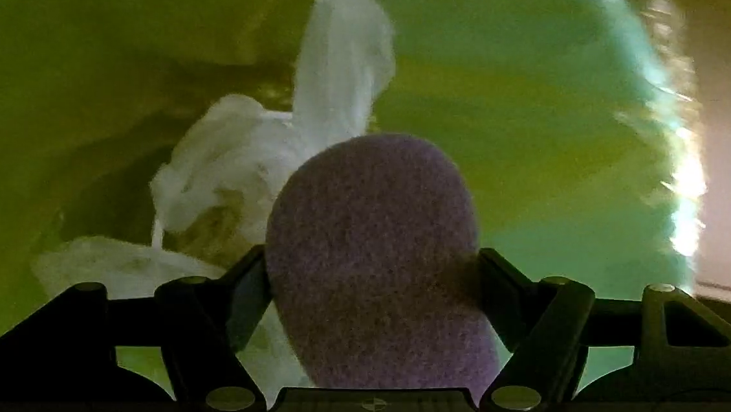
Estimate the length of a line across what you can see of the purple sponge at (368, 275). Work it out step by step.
Actual span ≈ 5.6 cm
Edges: (273, 291), (475, 258)
Span in pixels = √((475 - 273)² + (291 - 258)²) = 205 px
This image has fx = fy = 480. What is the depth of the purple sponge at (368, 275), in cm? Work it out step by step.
Distance = focal length × actual span / span in pixels = 480 × 5.6 / 205 = 13.1 cm
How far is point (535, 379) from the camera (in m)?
0.066
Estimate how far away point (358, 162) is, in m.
0.129
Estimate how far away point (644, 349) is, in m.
0.067
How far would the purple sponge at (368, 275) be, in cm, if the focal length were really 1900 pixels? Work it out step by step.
Distance = focal length × actual span / span in pixels = 1900 × 5.6 / 205 = 51.9 cm
